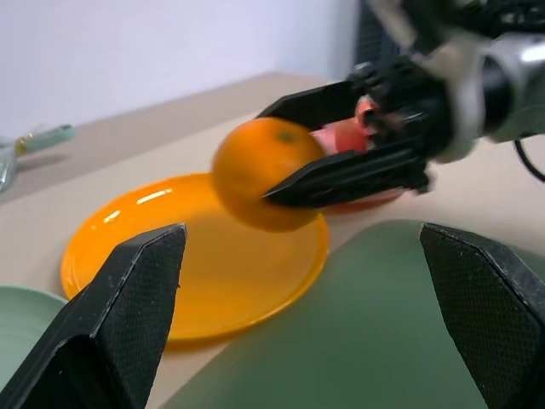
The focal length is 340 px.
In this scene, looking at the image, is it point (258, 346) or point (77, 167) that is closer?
point (258, 346)

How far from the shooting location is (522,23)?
0.494 ft

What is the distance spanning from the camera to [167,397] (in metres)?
0.17

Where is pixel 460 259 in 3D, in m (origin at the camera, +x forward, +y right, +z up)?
(0.080, 0.045, -0.013)

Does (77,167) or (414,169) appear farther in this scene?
(77,167)

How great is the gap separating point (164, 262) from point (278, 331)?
136 millimetres

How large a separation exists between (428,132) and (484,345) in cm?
12.3

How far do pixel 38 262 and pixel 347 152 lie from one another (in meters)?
0.25

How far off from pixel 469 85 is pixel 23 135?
1.808 feet

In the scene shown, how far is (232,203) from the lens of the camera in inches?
7.34

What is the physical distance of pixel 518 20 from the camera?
0.15 meters

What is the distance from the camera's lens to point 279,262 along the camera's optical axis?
25.2 cm

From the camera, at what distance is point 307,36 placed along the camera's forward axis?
0.93 metres

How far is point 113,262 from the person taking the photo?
2.78 inches

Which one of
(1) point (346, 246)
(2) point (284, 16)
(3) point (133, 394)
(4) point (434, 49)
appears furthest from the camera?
(2) point (284, 16)

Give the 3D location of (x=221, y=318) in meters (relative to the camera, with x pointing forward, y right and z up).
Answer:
(0.208, -0.032, -0.070)

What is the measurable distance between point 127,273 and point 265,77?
82.4cm

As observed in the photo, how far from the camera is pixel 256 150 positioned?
18.0 cm

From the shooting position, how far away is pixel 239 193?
181 millimetres

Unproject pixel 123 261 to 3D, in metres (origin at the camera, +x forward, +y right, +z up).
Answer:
(0.070, -0.031, -0.012)

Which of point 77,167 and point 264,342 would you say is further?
point 77,167

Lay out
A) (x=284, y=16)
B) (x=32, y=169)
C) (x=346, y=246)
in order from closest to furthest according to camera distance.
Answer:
(x=346, y=246) < (x=32, y=169) < (x=284, y=16)

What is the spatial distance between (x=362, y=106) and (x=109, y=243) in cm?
21.9
